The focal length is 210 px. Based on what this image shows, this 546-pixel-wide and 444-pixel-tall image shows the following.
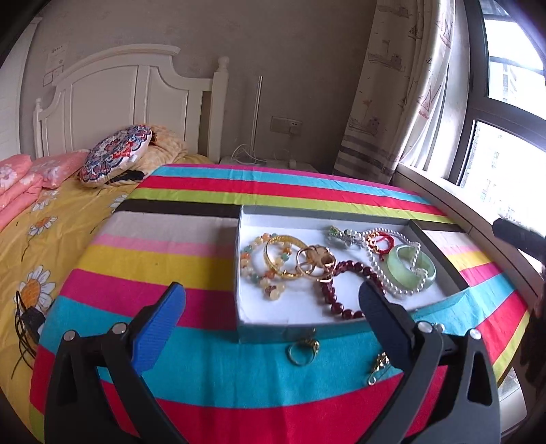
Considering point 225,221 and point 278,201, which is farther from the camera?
point 278,201

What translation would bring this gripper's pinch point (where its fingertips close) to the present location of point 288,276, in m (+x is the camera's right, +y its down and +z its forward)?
(0.016, 0.017, 0.075)

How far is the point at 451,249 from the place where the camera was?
12.47 inches

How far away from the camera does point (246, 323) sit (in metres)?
0.131

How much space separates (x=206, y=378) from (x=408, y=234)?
0.357m

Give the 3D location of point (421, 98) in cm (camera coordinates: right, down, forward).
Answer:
(53.1, -45.1, 50.2)

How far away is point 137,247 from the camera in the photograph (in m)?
0.216

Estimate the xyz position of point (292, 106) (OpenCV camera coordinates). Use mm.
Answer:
(112, -643, 1013)

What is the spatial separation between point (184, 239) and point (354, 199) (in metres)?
0.355

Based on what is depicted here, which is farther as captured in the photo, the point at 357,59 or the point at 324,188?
the point at 357,59

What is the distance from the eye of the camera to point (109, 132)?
2.851ft

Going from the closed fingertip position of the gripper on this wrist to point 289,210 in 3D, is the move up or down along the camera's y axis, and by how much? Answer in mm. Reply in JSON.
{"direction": "up", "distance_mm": 54}

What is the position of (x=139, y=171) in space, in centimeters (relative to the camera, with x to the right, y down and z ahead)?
(-52.5, -21.3, 69.6)

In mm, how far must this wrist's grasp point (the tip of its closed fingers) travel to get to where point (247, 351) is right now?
66

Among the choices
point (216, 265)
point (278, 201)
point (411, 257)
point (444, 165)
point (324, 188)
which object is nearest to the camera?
point (216, 265)

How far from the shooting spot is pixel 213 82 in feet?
2.771

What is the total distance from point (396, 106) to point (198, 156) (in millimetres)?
980

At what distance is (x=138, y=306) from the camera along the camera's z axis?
0.152 m

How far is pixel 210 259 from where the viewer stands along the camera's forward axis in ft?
0.731

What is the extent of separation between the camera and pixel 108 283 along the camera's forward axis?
16.2 cm

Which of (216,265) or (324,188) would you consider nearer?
(216,265)

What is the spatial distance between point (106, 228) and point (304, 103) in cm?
110.7

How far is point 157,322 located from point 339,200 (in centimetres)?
40.1

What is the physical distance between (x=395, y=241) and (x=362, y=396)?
255 mm

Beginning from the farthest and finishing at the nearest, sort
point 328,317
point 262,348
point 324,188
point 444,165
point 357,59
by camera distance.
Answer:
1. point 357,59
2. point 444,165
3. point 324,188
4. point 328,317
5. point 262,348

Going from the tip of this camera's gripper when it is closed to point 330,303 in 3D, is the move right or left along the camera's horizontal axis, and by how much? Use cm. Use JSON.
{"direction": "right", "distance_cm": 5.4}

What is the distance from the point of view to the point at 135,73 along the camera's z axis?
728 millimetres
